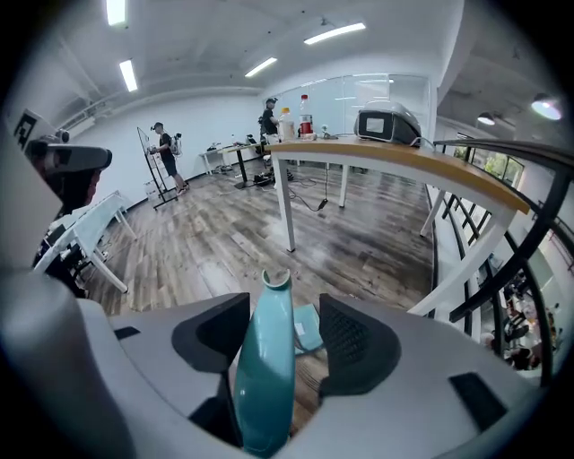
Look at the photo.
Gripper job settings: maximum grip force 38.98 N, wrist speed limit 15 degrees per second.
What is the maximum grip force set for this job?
The maximum grip force is set to 38.98 N.
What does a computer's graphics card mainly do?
Renders images for display
What depth does the camera see point (x=369, y=176) at? No need to be exact.
About 8 feet.
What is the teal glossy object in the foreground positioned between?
It is between the two dark jaws of the gripper.
which one is more distant point (x=213, y=168) or the spot at (x=307, y=327)
Point (x=213, y=168).
Roughly how far is point (x=235, y=160) from the spot at (x=307, y=327) in the actual scene? No need to be exact.
About 18 feet.
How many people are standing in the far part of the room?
Two people are standing in the far part of the room.
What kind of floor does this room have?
The room has a greyish-brown wood-plank floor.
